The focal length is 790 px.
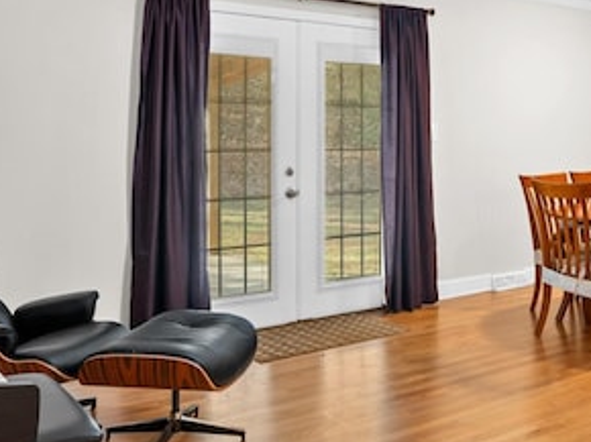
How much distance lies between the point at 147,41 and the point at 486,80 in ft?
9.22

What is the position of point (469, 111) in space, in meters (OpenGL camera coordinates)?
(1.38, 0.87, -6.06)

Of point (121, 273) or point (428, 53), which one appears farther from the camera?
point (428, 53)

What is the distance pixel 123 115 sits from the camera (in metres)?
4.63

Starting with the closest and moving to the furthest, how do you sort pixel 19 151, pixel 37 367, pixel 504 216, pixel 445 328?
pixel 37 367 → pixel 19 151 → pixel 445 328 → pixel 504 216

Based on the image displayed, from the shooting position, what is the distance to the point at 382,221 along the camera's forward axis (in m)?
5.64

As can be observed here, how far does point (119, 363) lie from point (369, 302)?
2.88 meters

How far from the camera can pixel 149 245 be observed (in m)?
4.64

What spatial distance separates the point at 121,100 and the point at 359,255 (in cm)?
202

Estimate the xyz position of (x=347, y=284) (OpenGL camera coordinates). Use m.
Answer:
(0.38, -0.44, -5.64)

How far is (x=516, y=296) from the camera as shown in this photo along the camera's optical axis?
613 centimetres

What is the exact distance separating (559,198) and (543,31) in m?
2.46

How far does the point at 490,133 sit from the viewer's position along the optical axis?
6.21m

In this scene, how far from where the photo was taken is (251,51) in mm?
5065

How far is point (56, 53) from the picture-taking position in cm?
440

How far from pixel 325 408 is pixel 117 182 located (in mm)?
1803

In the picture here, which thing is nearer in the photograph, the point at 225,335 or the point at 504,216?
the point at 225,335

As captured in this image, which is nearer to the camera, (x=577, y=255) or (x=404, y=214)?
(x=577, y=255)

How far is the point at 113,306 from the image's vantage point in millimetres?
4688

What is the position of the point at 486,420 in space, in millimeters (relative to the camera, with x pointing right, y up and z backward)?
(856, -889, -3509)

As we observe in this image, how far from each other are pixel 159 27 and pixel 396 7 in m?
1.78

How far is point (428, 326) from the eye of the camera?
523 cm

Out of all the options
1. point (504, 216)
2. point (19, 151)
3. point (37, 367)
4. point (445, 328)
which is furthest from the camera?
point (504, 216)
